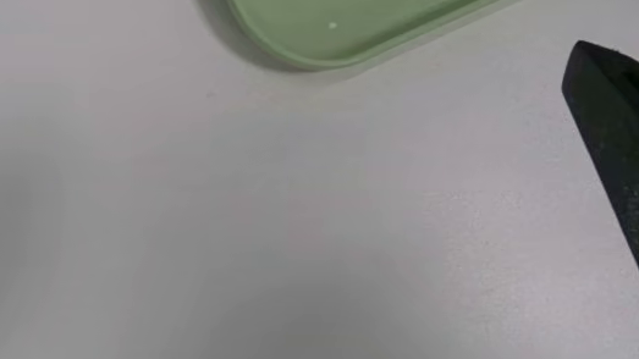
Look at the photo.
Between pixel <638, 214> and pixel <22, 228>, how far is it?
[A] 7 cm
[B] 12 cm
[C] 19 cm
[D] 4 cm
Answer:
C
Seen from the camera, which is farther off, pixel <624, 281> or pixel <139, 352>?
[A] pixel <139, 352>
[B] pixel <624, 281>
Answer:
B
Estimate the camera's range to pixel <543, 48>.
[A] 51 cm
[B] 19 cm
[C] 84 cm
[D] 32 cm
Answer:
D
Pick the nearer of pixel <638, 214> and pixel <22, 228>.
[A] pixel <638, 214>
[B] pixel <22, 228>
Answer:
A
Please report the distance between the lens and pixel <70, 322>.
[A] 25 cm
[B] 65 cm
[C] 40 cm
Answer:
A
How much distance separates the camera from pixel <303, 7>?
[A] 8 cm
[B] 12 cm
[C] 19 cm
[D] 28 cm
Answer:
D
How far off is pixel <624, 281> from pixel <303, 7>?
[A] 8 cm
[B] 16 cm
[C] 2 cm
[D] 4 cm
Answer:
B
